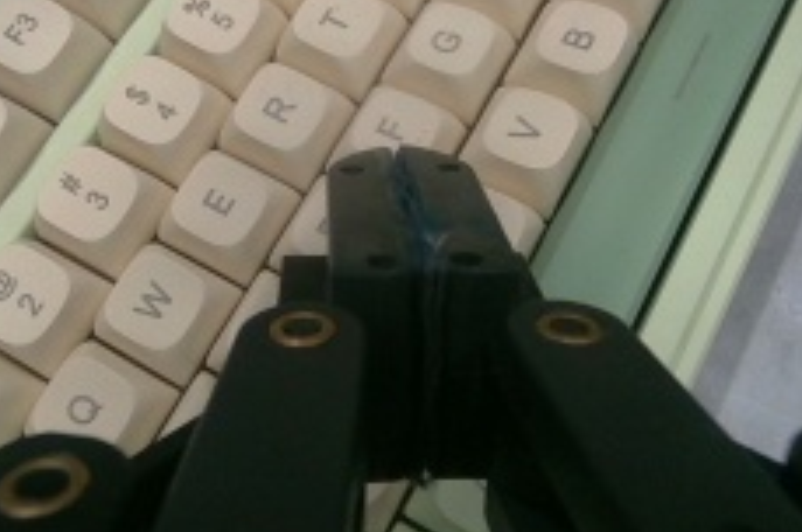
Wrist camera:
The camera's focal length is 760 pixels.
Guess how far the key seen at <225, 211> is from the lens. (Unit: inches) The image puts the key seen at <225, 211> at a depth of 4.8 inches.
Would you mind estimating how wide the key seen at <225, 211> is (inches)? The breadth of the key seen at <225, 211> is about 0.6 inches.
